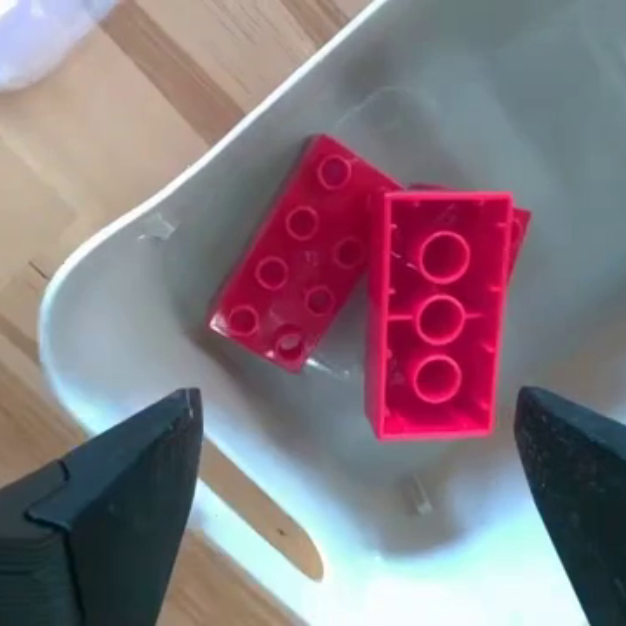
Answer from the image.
The length of the red studded plastic brick at pixel x=298, y=270 is what? Don't use digits.
=> Six centimetres
From this photo, how wide is the red studded plastic brick at pixel x=298, y=270? Don't use digits.
=> Three centimetres
What's the range from the camera to the red studded plastic brick at pixel x=298, y=270? Don't use digits.
=> Sixteen centimetres
